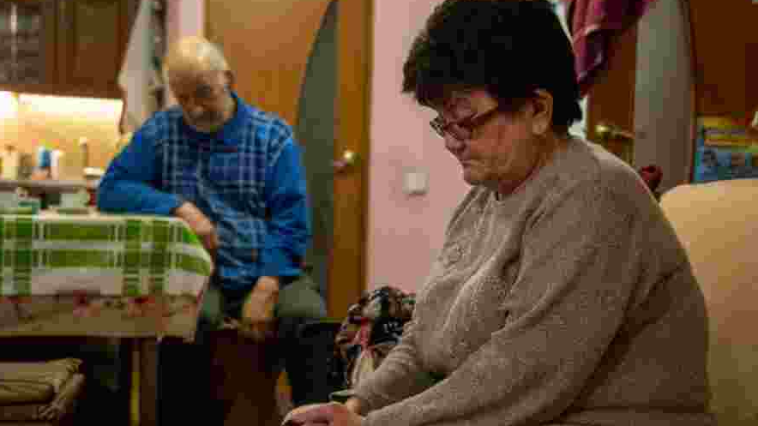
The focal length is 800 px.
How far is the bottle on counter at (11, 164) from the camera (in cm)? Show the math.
Edges: (11, 145), (10, 179)
Physical span ≈ 19.6 cm
Span in pixels = √((11 - 10)² + (179 - 145)²) = 34 px
Distance from the camera = focal length × physical span / span in pixels = 800 × 19.6 / 34 = 461.2 cm
